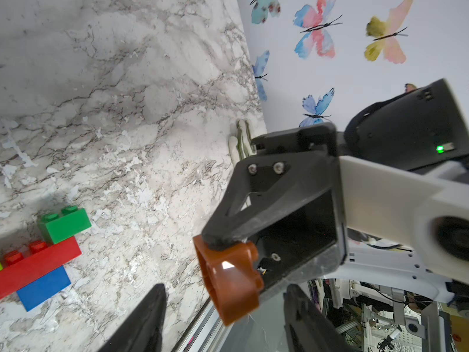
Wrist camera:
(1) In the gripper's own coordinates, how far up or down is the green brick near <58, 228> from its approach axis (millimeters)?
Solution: down by 30 millimetres
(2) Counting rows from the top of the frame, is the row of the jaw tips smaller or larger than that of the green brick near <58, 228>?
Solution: larger
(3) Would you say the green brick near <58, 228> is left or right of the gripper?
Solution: left
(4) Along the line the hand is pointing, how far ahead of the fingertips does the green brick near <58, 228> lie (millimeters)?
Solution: 80 millimetres
